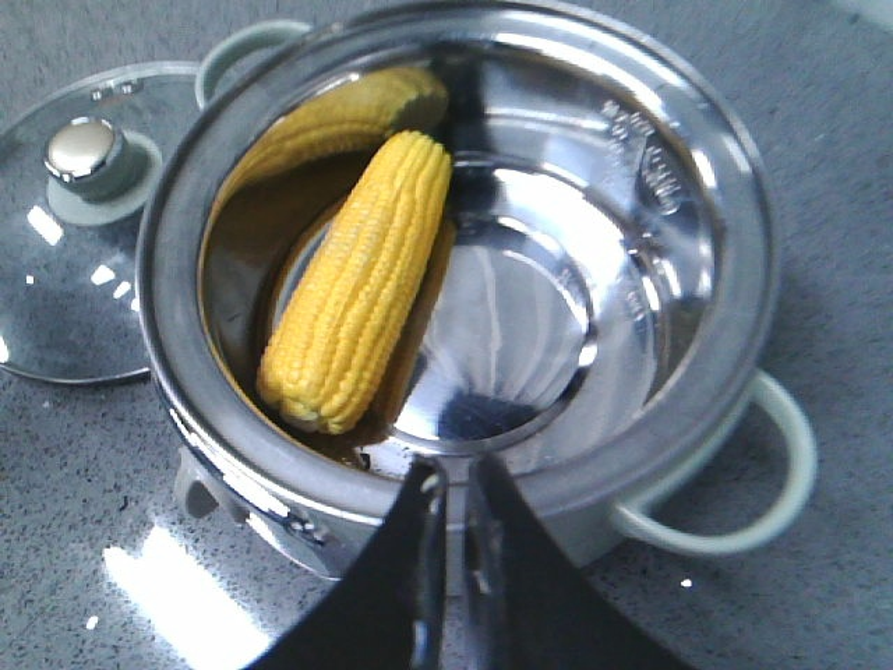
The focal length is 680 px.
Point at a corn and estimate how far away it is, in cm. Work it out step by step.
Position in the image: (324, 363)
Edges: (313, 258), (411, 303)
Apparent span = sqrt((411 - 313)**2 + (303 - 258)**2) = 108 px
Actual span ~ 4.7 cm
Distance from the camera = focal length * actual span / apparent span = 680 * 4.7 / 108 = 29.6 cm
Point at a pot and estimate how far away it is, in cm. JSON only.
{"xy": [593, 328], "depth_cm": 32.9}
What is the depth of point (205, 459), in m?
0.230
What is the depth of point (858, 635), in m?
0.307
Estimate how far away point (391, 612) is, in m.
0.071
